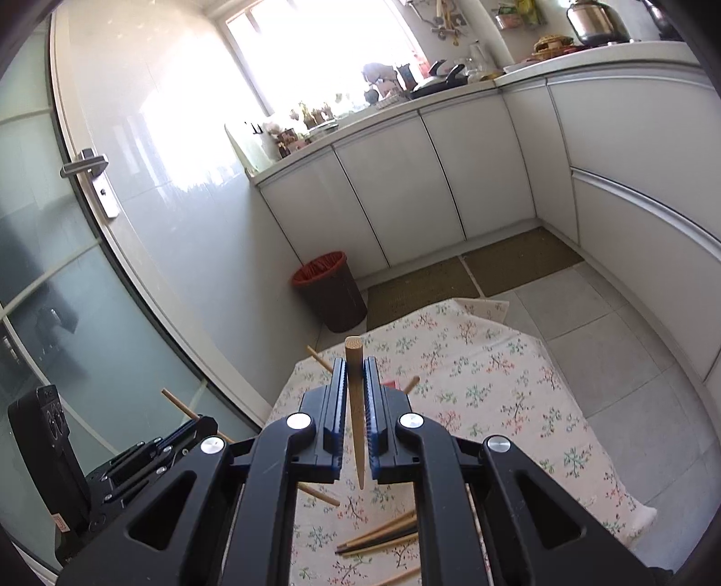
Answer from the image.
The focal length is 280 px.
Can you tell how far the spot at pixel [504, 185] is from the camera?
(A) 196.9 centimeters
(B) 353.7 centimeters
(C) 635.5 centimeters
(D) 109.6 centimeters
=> D
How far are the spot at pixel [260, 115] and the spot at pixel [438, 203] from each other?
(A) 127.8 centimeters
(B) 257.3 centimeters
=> A
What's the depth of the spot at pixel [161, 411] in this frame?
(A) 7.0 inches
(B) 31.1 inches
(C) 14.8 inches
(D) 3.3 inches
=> C
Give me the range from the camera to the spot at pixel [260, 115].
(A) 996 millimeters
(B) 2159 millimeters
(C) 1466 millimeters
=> C
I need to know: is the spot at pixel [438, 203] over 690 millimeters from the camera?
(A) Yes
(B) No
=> A
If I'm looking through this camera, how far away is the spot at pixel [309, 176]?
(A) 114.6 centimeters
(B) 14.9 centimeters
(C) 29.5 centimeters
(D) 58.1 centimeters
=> A
